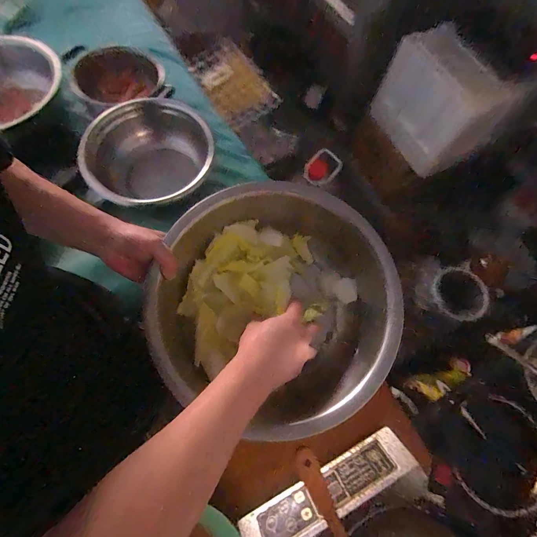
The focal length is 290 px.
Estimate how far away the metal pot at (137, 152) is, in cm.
76.1
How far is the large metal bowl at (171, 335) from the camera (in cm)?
43.6
